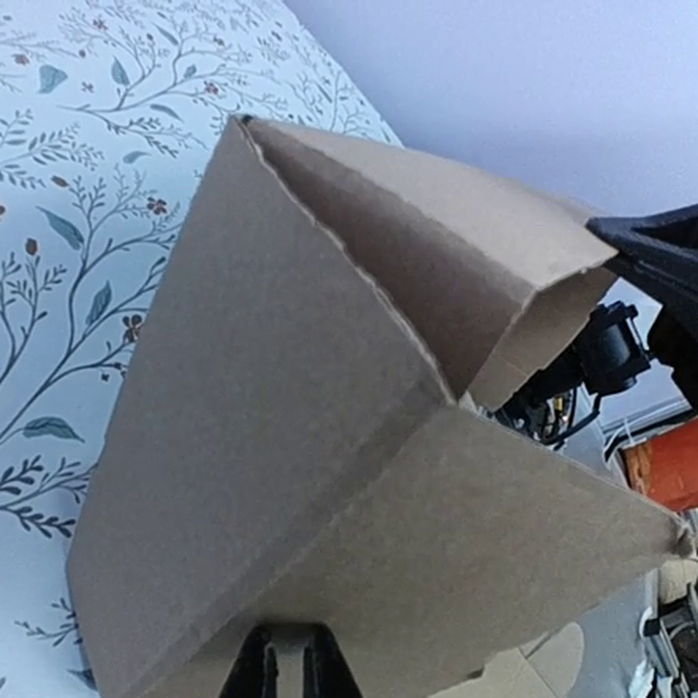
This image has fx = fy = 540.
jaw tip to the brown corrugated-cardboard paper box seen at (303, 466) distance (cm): 4.6
